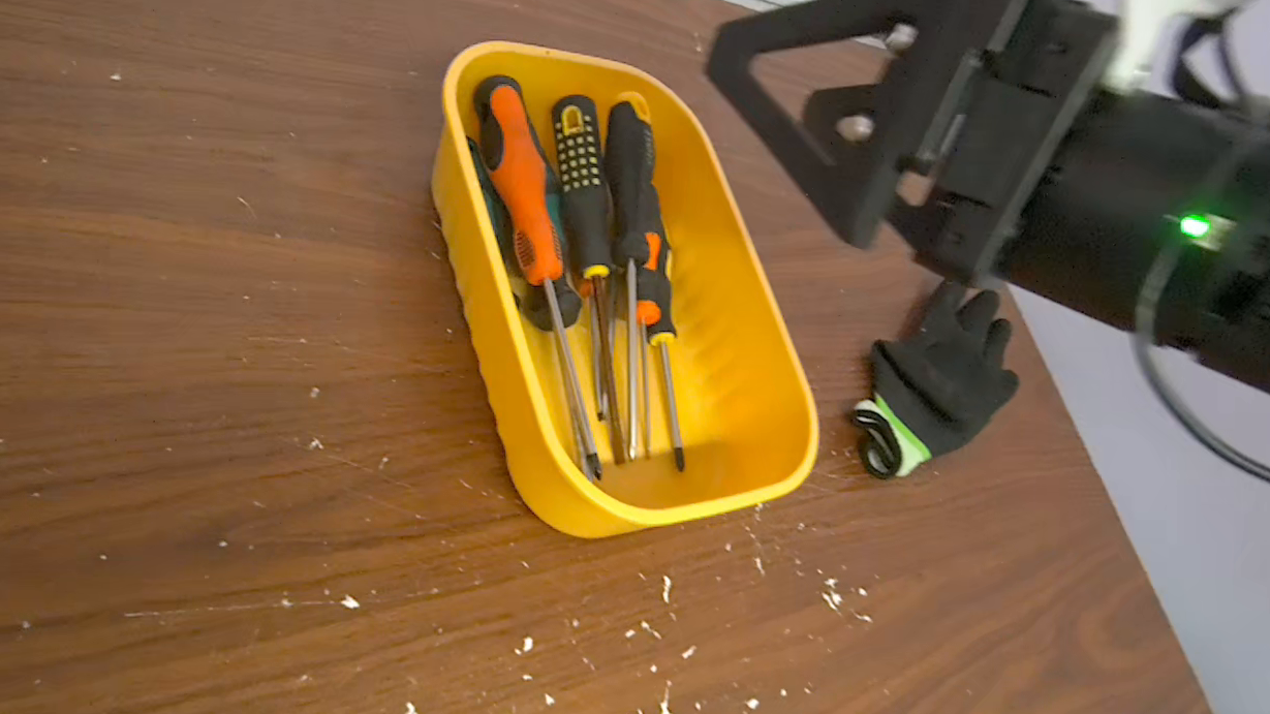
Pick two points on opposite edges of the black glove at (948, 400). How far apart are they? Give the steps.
True size ≈ 8.9 cm
Endpoints: (895, 341), (978, 433)
Size in the image = √((978 - 895)² + (433 - 341)²) = 124 px
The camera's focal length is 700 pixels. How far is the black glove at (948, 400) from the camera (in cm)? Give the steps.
Depth = focal length · true size / size in the image = 700 · 8.9 / 124 = 50.2 cm
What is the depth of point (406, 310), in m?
0.351
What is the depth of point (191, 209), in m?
0.319
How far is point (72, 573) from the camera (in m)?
0.249
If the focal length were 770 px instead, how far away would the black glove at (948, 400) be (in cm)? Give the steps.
Depth = focal length · true size / size in the image = 770 · 8.9 / 124 = 55.3 cm
